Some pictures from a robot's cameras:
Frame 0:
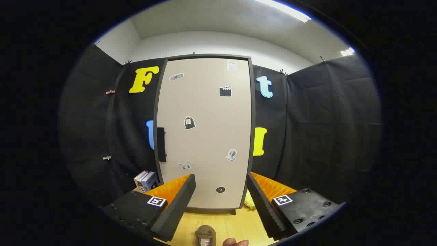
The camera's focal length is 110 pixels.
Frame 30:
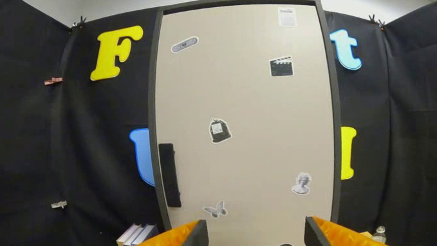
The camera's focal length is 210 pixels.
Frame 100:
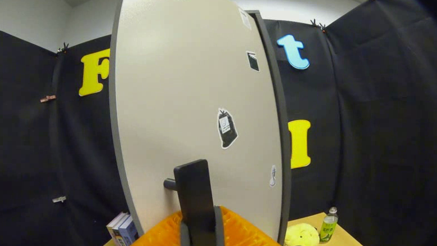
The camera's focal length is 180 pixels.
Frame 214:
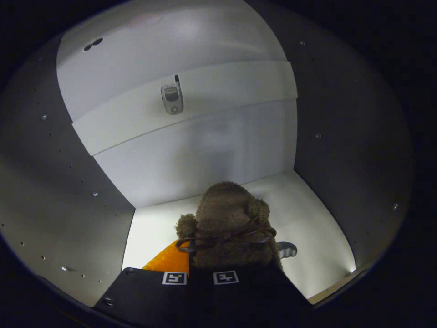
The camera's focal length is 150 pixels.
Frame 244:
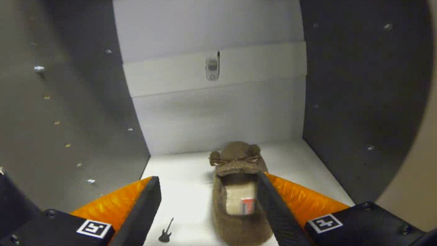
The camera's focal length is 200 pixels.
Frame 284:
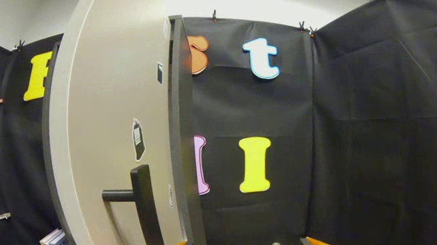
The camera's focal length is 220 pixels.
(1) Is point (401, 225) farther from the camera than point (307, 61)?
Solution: No.
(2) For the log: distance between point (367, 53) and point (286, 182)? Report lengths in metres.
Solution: 0.832
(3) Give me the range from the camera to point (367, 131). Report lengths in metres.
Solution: 0.749
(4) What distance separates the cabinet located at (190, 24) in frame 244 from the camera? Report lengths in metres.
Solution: 0.311
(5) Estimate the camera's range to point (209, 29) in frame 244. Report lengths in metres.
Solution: 0.318
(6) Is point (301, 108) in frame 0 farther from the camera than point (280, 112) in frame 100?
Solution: Yes.
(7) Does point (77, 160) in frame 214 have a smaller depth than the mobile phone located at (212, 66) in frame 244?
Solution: Yes.
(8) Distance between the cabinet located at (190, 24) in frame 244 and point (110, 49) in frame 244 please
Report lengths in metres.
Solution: 0.150
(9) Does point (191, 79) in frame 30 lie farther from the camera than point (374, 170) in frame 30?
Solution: No.
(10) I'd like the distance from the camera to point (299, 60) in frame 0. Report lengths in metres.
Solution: 1.113
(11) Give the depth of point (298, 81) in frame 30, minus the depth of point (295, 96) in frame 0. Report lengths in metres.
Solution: -0.530
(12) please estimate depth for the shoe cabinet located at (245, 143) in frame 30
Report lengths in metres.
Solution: 0.425
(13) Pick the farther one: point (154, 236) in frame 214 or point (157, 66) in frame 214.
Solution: point (154, 236) in frame 214
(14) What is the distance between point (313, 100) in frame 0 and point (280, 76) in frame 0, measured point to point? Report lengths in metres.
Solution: 0.554
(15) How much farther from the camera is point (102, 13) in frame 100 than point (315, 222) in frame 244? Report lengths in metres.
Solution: 0.861
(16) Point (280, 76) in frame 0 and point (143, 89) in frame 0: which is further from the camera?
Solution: point (280, 76) in frame 0
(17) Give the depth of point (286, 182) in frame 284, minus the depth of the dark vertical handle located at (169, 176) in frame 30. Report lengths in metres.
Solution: 0.601
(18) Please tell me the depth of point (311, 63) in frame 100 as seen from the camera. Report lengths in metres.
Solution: 0.993
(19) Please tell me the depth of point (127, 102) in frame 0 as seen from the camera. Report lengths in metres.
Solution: 0.730
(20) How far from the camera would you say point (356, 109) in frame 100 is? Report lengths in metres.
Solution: 0.863
